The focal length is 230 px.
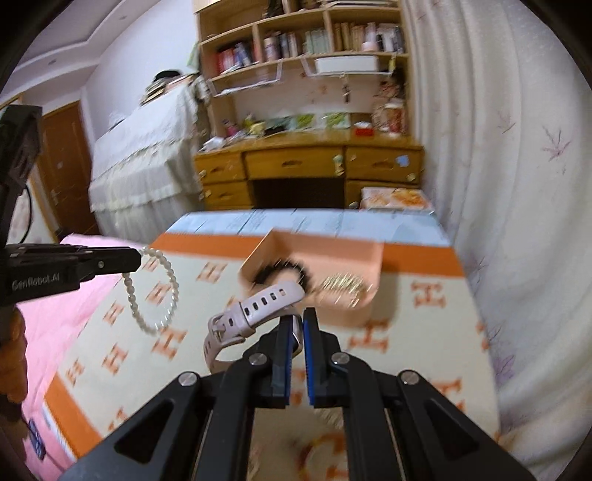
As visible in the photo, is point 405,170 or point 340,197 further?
point 340,197

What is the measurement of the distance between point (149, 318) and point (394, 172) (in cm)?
98.3

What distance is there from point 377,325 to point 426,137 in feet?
2.967

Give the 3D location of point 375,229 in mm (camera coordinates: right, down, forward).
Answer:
(152, -48, 417)

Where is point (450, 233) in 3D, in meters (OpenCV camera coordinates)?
(0.487, -0.068, 0.595)

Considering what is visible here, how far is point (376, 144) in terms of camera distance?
82.3 cm

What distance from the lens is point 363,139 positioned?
88.1 centimetres

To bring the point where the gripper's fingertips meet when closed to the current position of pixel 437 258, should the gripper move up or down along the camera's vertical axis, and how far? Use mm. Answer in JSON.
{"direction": "up", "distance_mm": 31}

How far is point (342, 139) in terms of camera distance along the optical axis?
89.5 cm

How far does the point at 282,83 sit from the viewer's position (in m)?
1.173

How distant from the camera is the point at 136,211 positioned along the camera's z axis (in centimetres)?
134.3

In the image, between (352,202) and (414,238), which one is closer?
(414,238)

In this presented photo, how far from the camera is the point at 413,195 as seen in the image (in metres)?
0.742

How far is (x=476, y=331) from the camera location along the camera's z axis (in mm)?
209

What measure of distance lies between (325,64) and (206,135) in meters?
0.851

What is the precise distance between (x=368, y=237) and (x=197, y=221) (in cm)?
42.4

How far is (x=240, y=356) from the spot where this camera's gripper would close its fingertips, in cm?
15.4

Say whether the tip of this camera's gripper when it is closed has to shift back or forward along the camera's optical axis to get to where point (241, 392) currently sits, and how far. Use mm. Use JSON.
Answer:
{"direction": "back", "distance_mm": 72}

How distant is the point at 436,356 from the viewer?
0.201 meters

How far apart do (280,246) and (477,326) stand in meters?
0.326

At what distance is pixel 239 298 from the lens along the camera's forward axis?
0.318 meters

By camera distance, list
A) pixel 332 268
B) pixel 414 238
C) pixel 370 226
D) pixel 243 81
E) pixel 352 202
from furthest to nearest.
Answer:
pixel 243 81
pixel 352 202
pixel 370 226
pixel 414 238
pixel 332 268

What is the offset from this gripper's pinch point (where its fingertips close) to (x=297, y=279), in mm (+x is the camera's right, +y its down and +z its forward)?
(-1, -1, 200)

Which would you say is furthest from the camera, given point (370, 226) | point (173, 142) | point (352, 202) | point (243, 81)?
point (243, 81)

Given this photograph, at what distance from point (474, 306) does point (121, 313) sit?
57.1 centimetres

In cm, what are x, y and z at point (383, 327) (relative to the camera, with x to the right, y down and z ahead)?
(10.4, 8.7, 24.8)
